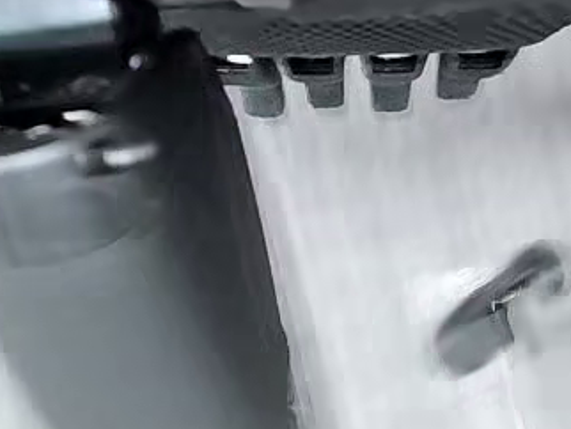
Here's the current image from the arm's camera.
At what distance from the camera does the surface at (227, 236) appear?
Approximately 2.4 inches.
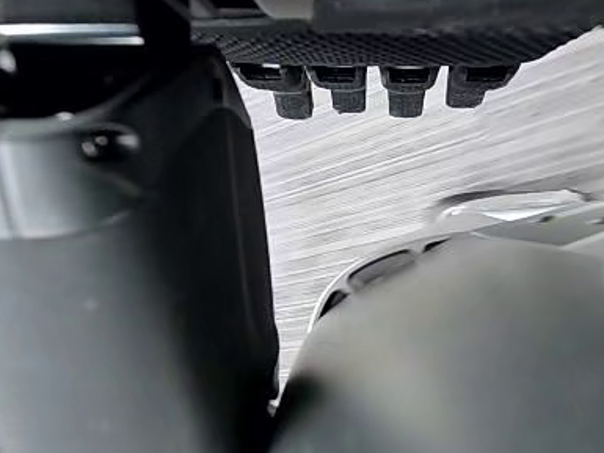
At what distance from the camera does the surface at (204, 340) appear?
Approximately 2.7 inches.
